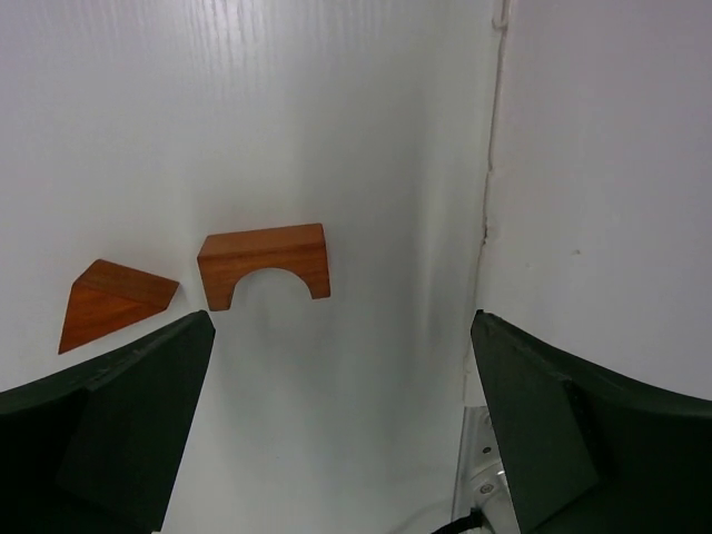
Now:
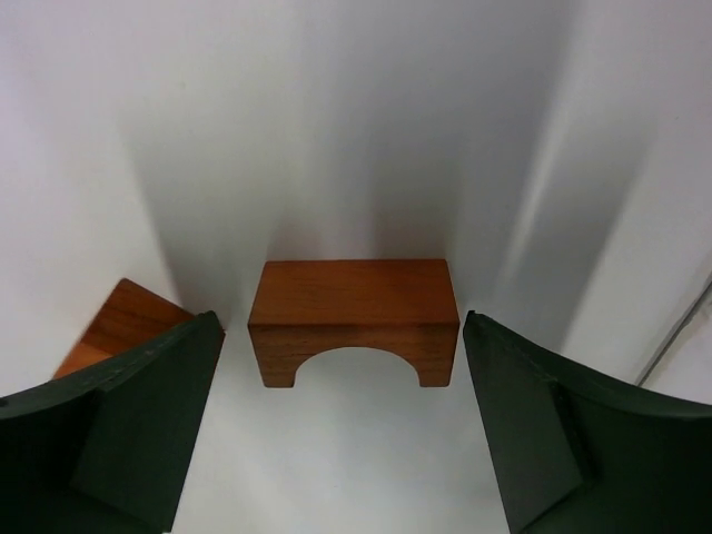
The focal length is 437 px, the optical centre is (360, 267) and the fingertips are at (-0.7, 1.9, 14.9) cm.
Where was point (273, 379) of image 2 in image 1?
[215, 303]
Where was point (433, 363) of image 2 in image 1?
[315, 276]
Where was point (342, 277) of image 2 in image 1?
[257, 236]
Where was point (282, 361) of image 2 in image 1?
[220, 285]
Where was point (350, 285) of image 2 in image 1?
[262, 238]
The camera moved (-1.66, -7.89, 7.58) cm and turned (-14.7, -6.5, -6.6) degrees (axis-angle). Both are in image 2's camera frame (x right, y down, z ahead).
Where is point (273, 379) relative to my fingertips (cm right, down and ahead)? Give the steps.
Match in image 1: (215, 303)
Lens distortion: small
Corrected for the turn = (215, 303) rotated by (14.7, 6.5, 6.6) degrees = (270, 177)
Disparity in y = 177 - 379 = -202 px
Pixels from centre = 177 - 267 = -90 px
Depth = (focal length × move down - pixels from centre × move ahead) / disparity = (437 × (-7.89) - (-90) × 7.58) / (-202) = (-3447.93 - (-682.2)) / (-202) = -2765.73 / (-202) = 13.7 cm
Right of the camera = (x - centre x) × depth / focal length = (273 - 360) × 13.7 / 437 = -2.7 cm
Down from the camera = (y - centre y) × depth / focal length = (379 - 267) × 13.7 / 437 = 3.5 cm
From the fingertips = (right, down, depth) - fingertips = (-2.7, 3.5, 13.7) - (-0.7, 1.9, 14.9) = (-2.0, 1.6, -1.2) cm
If I closed now, would that point be between the fingertips? maybe
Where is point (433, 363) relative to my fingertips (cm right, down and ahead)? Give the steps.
Match in image 1: (315, 276)
Lens distortion: small
Corrected for the turn = (315, 276) rotated by (14.7, 6.5, 6.6) degrees = (370, 160)
Disparity in y = 160 - 363 = -203 px
Pixels from centre = 160 - 267 = -107 px
Depth = (focal length × move down - pixels from centre × move ahead) / disparity = (437 × (-7.89) - (-107) × 7.58) / (-203) = (-3447.93 - (-811.06)) / (-203) = -2636.87 / (-203) = 13.0 cm
Right of the camera = (x - centre x) × depth / focal length = (433 - 360) × 13.0 / 437 = 2.2 cm
Down from the camera = (y - centre y) × depth / focal length = (363 - 267) × 13.0 / 437 = 2.9 cm
From the fingertips = (right, down, depth) - fingertips = (2.2, 2.9, 13.0) - (-0.7, 1.9, 14.9) = (2.9, 1.0, -1.9) cm
If I closed now, would that point be between the fingertips? maybe
